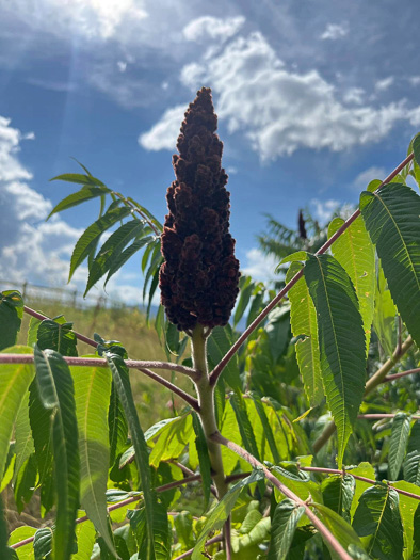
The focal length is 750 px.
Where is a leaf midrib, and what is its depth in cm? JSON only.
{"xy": [336, 345], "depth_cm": 45.3}
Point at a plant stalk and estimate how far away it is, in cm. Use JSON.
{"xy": [208, 408], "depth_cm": 56.1}
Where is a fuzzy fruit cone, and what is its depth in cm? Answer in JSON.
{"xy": [199, 226], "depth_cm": 57.1}
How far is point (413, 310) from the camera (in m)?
0.441
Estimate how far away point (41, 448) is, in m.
0.448
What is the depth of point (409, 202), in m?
0.474
